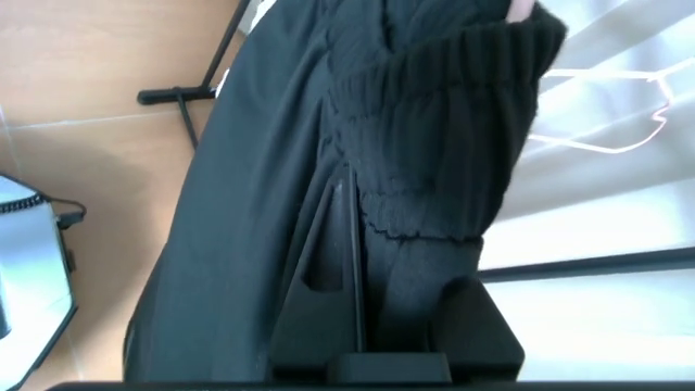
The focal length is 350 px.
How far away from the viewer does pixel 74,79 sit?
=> About 99.6cm.
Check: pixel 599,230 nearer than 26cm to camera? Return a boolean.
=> false
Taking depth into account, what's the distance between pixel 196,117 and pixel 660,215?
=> Around 121.3cm, point to point.
